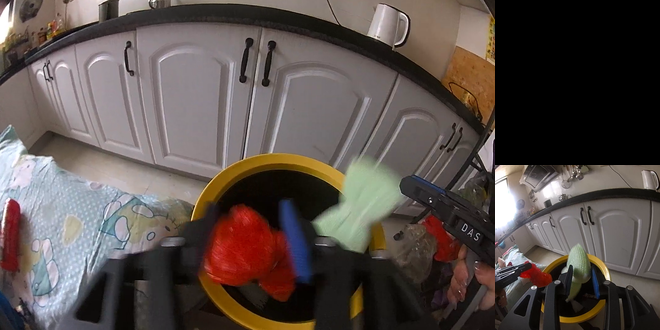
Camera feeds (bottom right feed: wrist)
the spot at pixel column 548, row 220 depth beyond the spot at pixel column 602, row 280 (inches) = 27.4
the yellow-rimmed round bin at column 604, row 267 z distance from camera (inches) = 9.2
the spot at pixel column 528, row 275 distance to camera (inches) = 6.7
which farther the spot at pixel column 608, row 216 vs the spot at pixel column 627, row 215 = spot at pixel column 608, row 216
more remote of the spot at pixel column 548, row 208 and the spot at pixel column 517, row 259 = spot at pixel column 548, row 208
